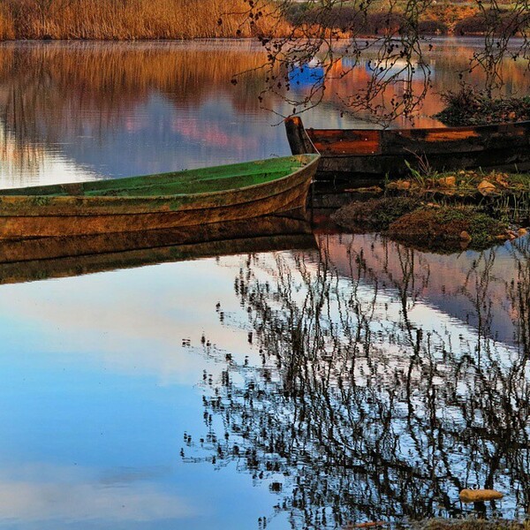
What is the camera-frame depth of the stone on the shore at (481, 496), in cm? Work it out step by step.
Opposite edges: (459, 495), (503, 495)
True size across the view ≈ 21.0 cm
Size in the image = 503 - 459 = 44 px
Focal length ≈ 1180 px
Depth = focal length × true size / size in the image = 1180 × 21.0 / 44 = 563.2 cm
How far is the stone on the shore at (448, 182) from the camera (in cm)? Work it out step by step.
Opposite edges: (438, 182), (456, 180)
True size across the view ≈ 22.2 cm
Size in the image = √((456 - 438)² + (182 - 180)²) = 18 px
Depth = focal length × true size / size in the image = 1180 × 22.2 / 18 = 1455.3 cm
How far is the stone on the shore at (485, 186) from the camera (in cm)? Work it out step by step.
Opposite edges: (479, 182), (494, 193)
True size across the view ≈ 22.4 cm
Size in the image = √((494 - 479)² + (193 - 182)²) = 19 px
Depth = focal length × true size / size in the image = 1180 × 22.4 / 19 = 1391.2 cm
